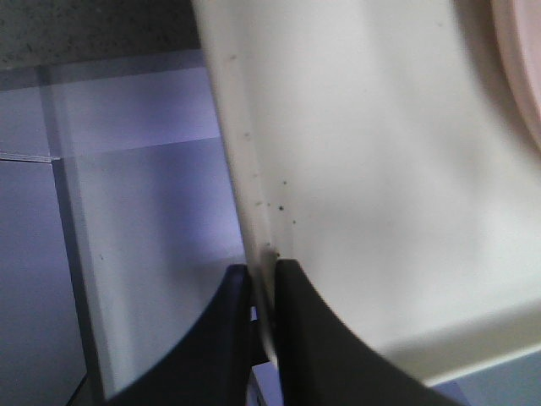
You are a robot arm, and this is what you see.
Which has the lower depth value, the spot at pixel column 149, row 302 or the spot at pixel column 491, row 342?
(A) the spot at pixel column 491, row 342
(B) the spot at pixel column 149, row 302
(A) the spot at pixel column 491, row 342
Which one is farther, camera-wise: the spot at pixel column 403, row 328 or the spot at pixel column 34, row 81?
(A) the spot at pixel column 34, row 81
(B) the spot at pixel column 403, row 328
(A) the spot at pixel column 34, row 81
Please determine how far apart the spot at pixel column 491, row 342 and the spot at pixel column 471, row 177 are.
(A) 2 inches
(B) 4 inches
(A) 2 inches
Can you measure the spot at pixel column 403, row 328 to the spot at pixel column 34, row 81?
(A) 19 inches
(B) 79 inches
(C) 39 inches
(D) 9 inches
(D) 9 inches
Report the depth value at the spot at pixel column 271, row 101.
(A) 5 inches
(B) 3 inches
(A) 5 inches
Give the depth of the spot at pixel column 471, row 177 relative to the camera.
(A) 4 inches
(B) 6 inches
(B) 6 inches
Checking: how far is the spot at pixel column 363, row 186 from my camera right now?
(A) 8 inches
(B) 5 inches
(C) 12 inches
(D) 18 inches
(B) 5 inches
